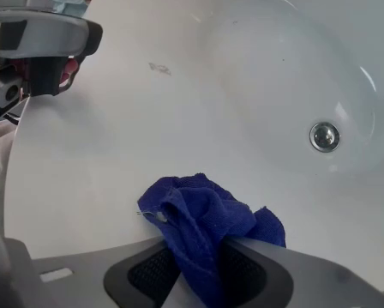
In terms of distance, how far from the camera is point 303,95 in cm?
24.8

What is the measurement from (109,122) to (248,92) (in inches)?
14.32

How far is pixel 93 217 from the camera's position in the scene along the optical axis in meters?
0.12

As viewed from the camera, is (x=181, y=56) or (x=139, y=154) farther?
(x=181, y=56)

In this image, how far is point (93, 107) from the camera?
18.5 cm

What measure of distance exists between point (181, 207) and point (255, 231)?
0.225 feet

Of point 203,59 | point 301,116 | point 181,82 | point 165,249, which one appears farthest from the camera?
point 203,59

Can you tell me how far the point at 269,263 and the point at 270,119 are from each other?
342 millimetres

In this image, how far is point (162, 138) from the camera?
226mm

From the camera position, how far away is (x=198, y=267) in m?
0.07

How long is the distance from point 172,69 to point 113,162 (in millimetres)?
307

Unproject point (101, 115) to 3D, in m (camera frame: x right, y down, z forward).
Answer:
(-0.145, -0.065, 0.188)

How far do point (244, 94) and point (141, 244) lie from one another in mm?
423

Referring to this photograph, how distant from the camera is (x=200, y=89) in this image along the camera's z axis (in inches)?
14.32

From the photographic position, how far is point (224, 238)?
84 mm

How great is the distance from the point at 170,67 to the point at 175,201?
0.38 meters

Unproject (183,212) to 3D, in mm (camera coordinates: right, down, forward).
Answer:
(-7, 43, 90)

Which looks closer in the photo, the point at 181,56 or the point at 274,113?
the point at 274,113

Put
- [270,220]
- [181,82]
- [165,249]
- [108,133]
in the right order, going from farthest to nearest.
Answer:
[181,82], [108,133], [270,220], [165,249]

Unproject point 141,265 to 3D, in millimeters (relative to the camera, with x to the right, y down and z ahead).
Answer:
(-30, 61, 55)

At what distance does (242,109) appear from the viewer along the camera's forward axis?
364 mm

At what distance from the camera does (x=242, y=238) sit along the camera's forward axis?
0.08 meters

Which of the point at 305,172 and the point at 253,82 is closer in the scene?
the point at 305,172
